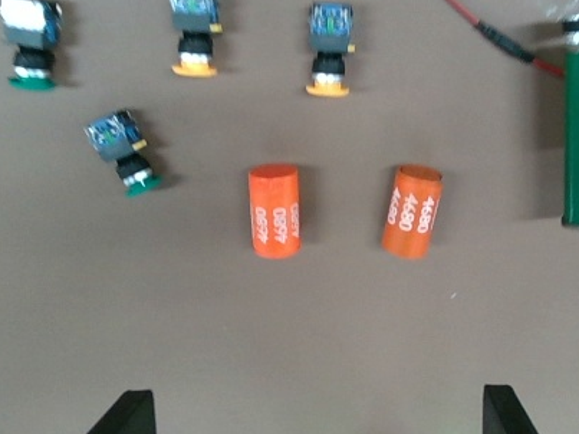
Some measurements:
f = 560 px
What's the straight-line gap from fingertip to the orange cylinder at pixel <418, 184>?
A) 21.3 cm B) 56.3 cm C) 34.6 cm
C
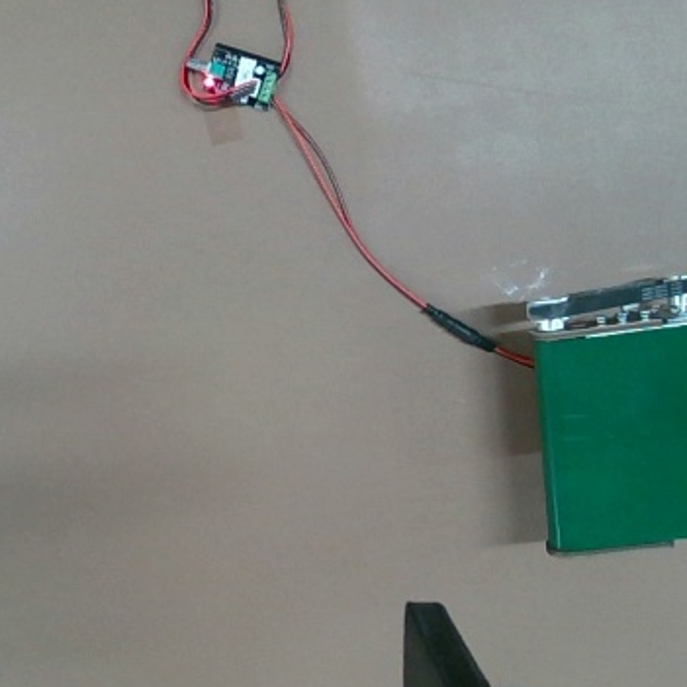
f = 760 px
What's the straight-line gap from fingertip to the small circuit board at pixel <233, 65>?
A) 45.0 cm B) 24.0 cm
A
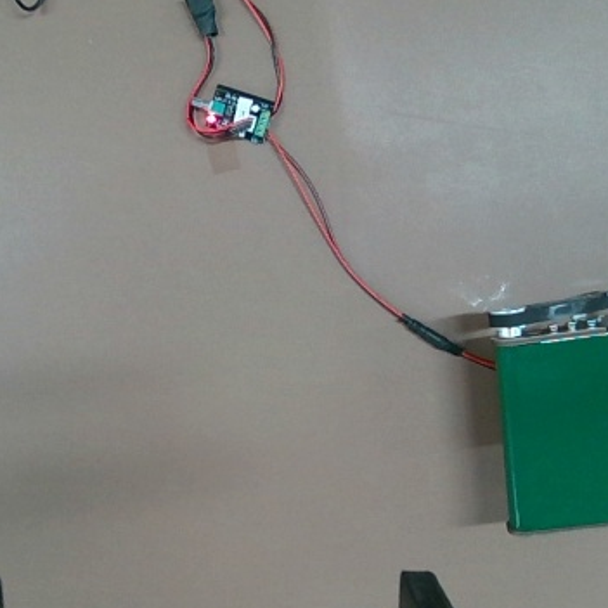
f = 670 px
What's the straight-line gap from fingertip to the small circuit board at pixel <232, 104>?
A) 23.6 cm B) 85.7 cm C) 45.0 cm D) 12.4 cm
C
